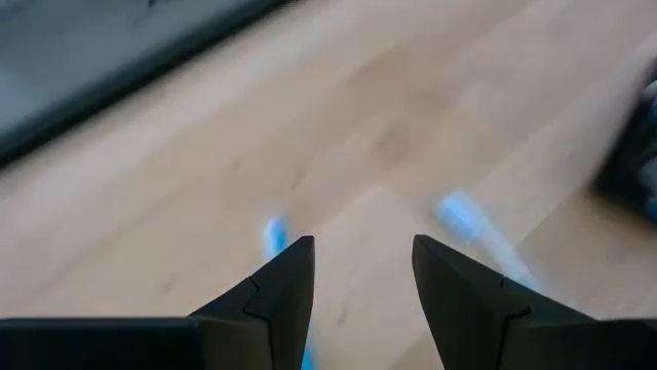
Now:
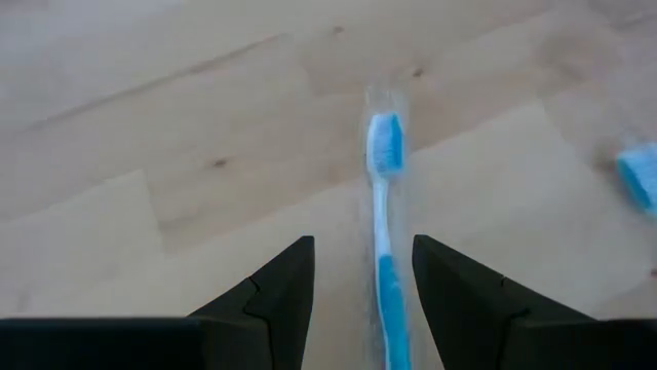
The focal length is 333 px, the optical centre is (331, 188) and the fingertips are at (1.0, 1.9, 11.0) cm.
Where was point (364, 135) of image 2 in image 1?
[263, 238]
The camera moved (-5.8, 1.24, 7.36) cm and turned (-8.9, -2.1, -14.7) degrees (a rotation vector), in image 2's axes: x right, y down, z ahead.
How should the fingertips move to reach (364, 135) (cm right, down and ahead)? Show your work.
Match in image 1: (263, 238)
Lens distortion: small
Without the rotation = (263, 238) rotated by (8.9, 2.1, 14.7) degrees = (272, 169)
Parallax in x = 272 - 364 = -92 px
Pixels from centre = 272 - 331 = -59 px
Depth = (focal length · move right - pixels from centre · move ahead) / parallax = (333 · (-5.8) - (-59) · 7.36) / (-92) = (-1931.4 - (-434.24)) / (-92) = -1497.16 / (-92) = 16.3 cm
Right of the camera = (x - centre x) · depth / focal length = (364 - 331) · 16.3 / 333 = 1.6 cm
Down from the camera = (y - centre y) · depth / focal length = (135 - 188) · 16.3 / 333 = -2.6 cm
Offset = (right, down, depth) - fingertips = (1.6, -2.6, 16.3) - (1.0, 1.9, 11.0) = (0.6, -4.5, 5.3) cm
If I closed now, would that point be between the fingertips? no
